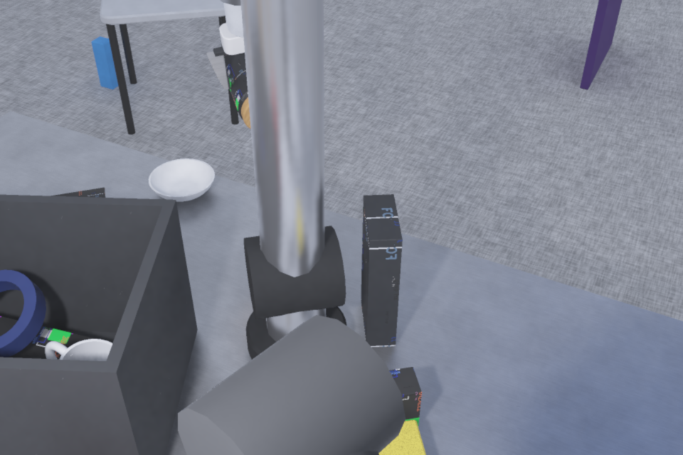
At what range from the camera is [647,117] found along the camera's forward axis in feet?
9.791

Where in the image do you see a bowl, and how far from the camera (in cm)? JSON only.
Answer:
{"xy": [181, 179], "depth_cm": 131.8}

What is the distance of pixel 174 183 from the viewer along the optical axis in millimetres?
1310

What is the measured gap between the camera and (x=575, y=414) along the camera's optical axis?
95.2 centimetres

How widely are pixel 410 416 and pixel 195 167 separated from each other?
61.0 centimetres

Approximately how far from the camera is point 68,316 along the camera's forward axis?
3.400ft

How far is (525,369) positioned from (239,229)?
483 mm

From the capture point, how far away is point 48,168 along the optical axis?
4.423ft

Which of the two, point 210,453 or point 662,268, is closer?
point 210,453

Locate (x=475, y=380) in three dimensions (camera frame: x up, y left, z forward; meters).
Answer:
(-0.193, -0.169, 0.992)

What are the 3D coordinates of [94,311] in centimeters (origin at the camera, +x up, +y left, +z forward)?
(-11.0, 32.1, 102.8)

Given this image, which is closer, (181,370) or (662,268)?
(181,370)

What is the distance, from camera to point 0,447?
0.803 meters

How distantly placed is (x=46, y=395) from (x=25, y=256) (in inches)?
11.02

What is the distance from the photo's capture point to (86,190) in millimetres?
1255

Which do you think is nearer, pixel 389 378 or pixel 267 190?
pixel 389 378

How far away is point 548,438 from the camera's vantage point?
0.926m

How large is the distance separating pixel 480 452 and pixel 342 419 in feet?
1.975
